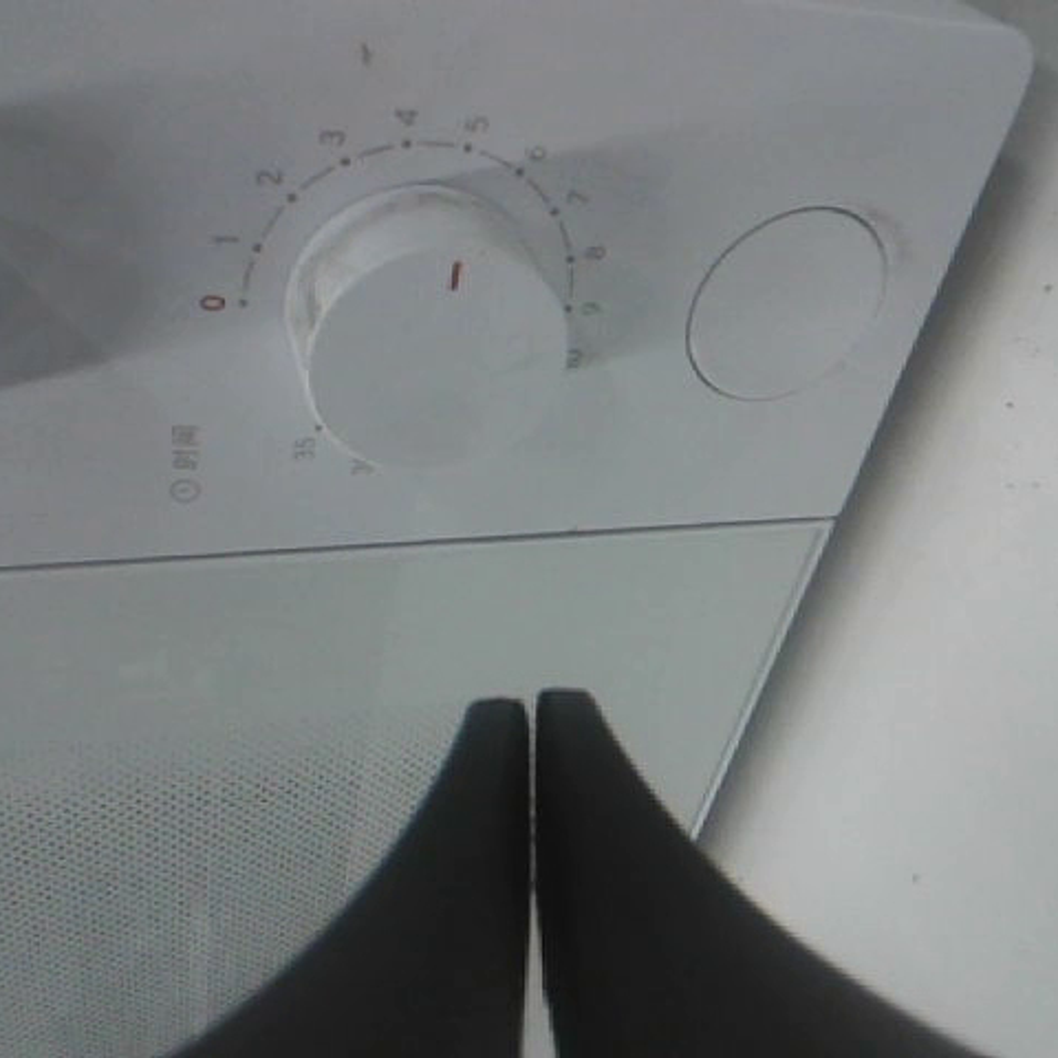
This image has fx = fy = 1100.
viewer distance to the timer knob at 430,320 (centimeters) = 14.0
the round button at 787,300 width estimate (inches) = 1.3
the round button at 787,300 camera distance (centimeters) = 17.5
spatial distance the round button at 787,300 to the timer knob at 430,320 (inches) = 2.6
